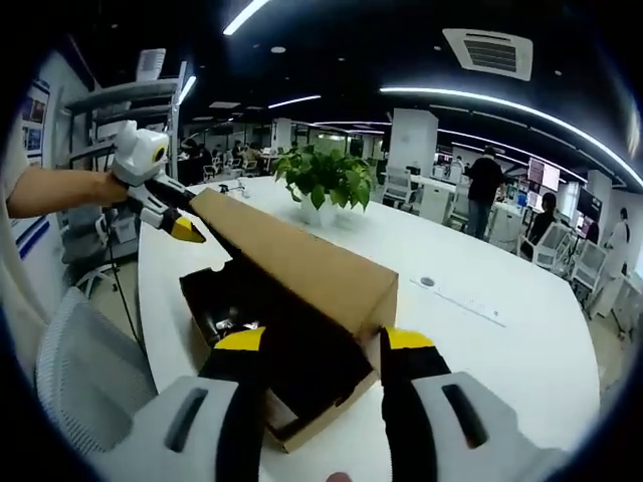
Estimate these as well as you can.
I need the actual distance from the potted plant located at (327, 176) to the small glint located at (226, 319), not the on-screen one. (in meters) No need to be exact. 0.53
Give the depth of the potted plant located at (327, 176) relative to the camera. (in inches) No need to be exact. 26
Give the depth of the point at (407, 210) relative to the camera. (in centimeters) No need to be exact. 324
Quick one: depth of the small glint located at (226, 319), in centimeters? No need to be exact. 30
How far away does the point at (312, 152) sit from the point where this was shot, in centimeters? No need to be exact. 66
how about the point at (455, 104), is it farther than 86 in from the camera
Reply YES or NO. YES.
